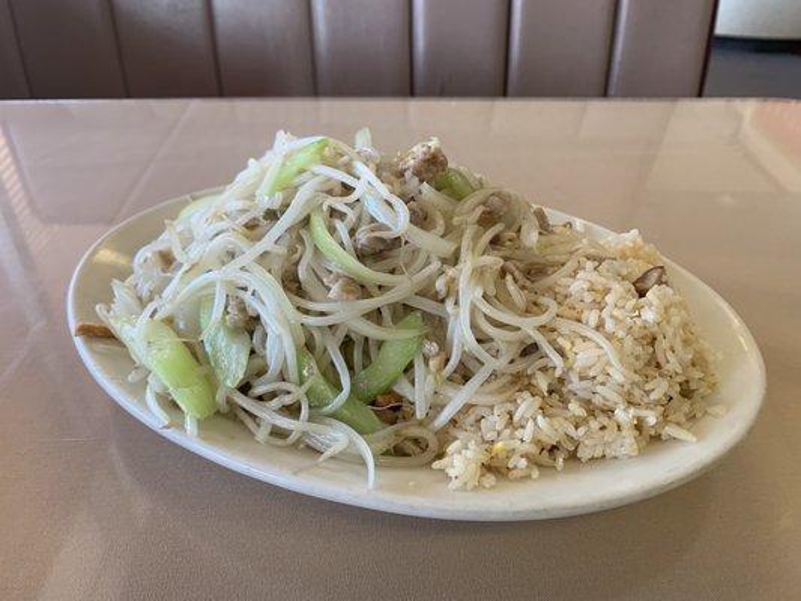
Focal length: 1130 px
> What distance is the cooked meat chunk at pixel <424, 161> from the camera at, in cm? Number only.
55.0
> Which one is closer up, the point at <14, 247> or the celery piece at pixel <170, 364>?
celery piece at pixel <170, 364>
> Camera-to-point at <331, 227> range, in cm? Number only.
52.5
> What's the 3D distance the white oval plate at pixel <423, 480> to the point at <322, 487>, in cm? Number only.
4.4
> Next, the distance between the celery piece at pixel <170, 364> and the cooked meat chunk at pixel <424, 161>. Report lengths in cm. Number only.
15.7
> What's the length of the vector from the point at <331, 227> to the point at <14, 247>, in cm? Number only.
27.1
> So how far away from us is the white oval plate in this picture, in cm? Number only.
46.8
